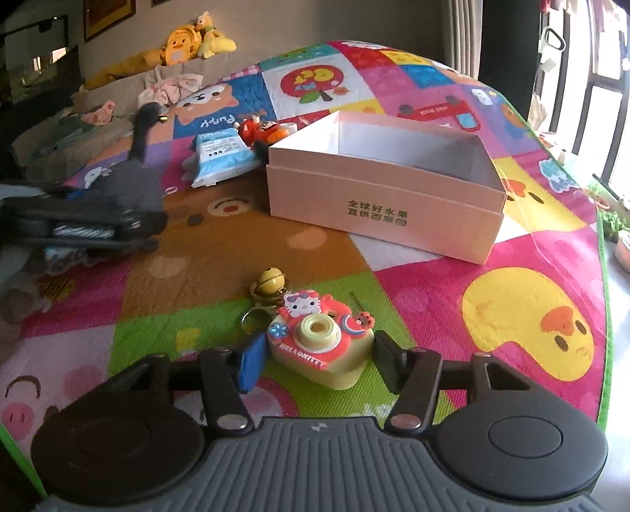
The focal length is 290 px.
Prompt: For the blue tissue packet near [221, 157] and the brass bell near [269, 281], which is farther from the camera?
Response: blue tissue packet

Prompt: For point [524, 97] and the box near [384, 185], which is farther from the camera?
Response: point [524, 97]

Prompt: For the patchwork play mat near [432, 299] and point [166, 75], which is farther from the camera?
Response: point [166, 75]

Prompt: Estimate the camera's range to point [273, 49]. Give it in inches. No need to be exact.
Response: 42

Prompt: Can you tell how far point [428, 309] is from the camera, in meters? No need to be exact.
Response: 0.19

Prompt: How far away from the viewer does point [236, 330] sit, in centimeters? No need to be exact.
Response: 18

